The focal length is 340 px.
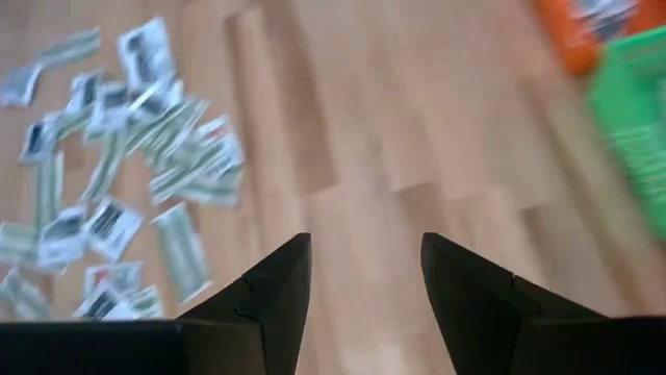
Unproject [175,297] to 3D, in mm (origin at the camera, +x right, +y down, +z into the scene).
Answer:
(-150, 100, 307)

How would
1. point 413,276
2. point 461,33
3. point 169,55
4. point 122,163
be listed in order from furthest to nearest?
point 169,55
point 122,163
point 461,33
point 413,276

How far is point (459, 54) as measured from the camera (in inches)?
12.50

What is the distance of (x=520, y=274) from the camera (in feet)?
0.86

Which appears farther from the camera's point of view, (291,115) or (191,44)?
(191,44)

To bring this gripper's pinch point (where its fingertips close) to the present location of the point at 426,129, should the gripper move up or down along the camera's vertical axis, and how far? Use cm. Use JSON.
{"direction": "up", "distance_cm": 7.1}

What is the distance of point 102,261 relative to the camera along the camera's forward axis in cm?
32.7

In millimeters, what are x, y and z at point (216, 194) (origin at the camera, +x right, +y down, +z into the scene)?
(-118, 6, 325)

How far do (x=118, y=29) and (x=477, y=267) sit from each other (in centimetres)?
49.1

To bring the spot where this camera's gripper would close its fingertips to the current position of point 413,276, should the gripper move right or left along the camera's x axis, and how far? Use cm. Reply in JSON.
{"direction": "right", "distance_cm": 5.0}

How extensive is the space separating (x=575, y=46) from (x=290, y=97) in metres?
0.25

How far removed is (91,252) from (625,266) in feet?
1.54

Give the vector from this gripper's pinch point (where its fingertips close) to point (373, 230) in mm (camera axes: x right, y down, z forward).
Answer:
(18, 18, 182)

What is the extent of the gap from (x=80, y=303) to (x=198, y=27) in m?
0.31

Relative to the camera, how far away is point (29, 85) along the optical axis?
0.40 meters

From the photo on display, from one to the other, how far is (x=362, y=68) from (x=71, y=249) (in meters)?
0.34

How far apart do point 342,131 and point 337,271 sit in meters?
0.13

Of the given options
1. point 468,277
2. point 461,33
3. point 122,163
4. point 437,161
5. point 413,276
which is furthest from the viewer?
point 122,163

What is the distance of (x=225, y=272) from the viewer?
0.30 m

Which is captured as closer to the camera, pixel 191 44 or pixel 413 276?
pixel 413 276

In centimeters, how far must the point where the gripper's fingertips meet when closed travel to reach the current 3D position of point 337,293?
18.8

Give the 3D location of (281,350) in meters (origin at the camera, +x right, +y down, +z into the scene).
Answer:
(-0.012, 0.035, 0.071)

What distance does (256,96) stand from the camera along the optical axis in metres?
0.35

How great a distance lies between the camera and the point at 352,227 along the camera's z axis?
0.966 ft

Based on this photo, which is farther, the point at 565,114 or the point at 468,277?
the point at 565,114

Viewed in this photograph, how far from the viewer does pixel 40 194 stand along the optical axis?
0.36m

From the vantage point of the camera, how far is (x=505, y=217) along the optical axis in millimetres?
274
